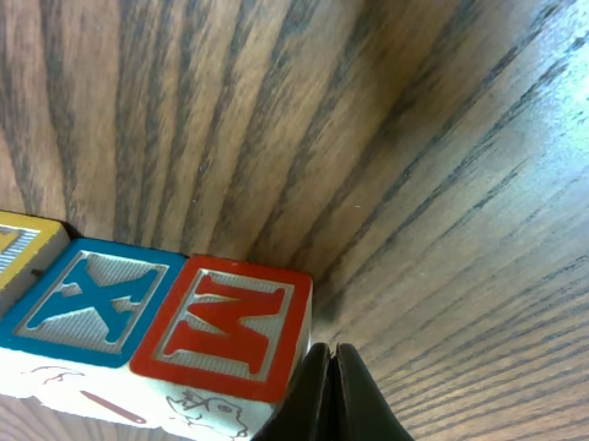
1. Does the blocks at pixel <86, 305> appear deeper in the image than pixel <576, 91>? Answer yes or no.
yes
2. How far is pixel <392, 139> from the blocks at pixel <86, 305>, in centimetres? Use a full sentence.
distance from pixel <392, 139> to the blocks at pixel <86, 305> is roughly 7.1 centimetres
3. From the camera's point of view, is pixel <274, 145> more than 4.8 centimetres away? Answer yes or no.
yes
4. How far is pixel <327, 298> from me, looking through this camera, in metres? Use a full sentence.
The camera sees pixel <327, 298> at a depth of 0.096 metres.
